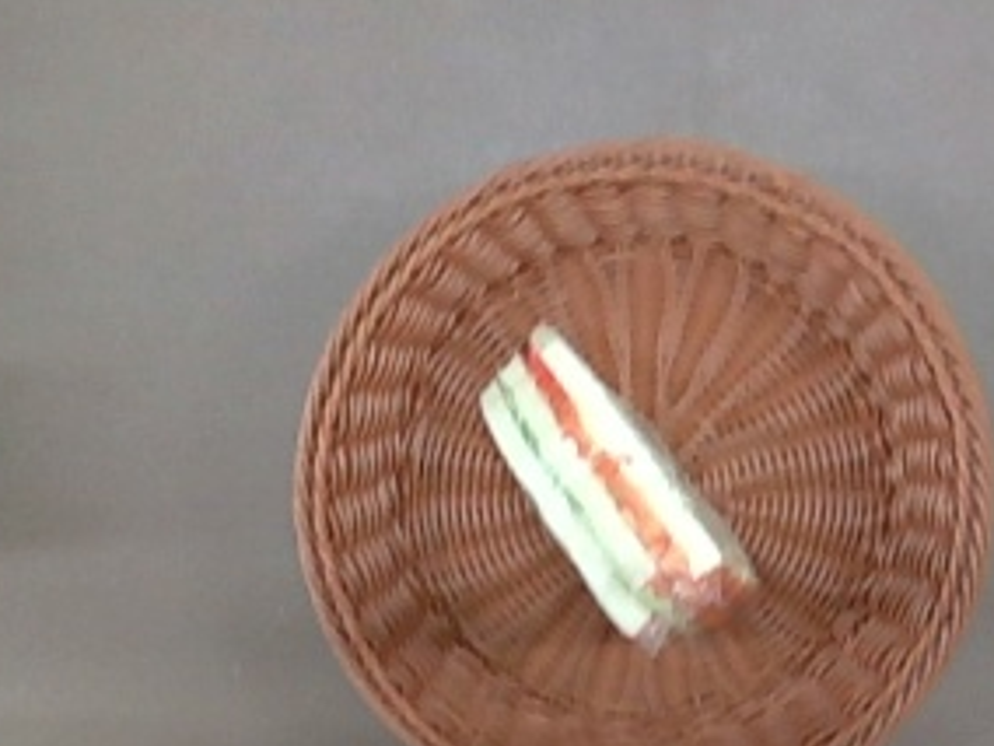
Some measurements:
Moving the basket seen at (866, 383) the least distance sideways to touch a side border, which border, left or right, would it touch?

Right.

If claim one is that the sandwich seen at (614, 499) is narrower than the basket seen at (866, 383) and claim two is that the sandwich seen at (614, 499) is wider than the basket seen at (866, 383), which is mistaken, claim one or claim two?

Claim two.

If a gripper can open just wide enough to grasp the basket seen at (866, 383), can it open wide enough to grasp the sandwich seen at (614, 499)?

Yes.

